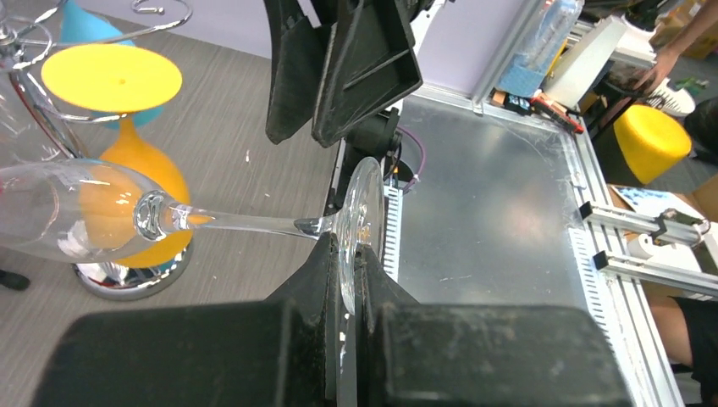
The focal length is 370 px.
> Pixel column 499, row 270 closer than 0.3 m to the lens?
No.
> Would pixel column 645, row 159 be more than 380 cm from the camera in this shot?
No.
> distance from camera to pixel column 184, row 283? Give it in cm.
50.1
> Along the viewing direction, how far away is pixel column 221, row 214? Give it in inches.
7.2
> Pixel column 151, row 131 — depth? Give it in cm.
63.1
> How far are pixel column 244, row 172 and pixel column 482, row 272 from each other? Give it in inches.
17.2
